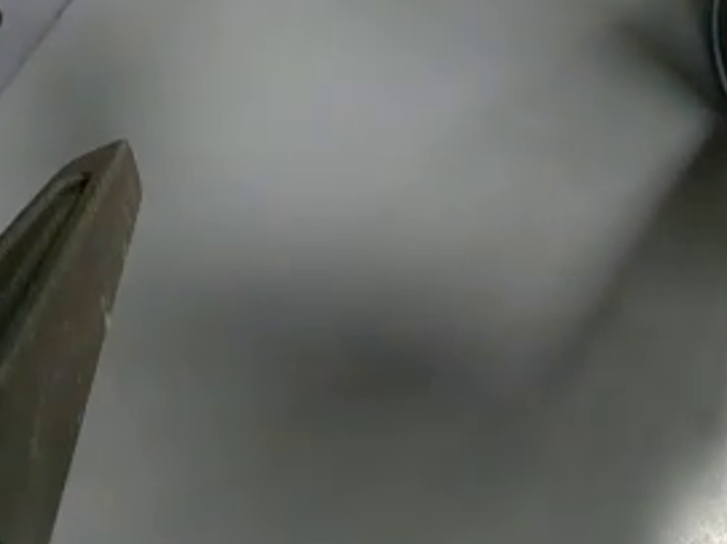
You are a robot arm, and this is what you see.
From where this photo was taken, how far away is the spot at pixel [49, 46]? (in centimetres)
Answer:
Looks like 17.2 cm.
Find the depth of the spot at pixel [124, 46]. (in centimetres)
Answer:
Somewhere near 16.9 cm.
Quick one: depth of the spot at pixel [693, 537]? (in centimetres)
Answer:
About 13.9 cm from the camera.
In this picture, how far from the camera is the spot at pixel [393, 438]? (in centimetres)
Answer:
Looks like 15.1 cm.
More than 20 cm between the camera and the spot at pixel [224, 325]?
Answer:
no
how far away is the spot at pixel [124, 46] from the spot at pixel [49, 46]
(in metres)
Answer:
0.015 m
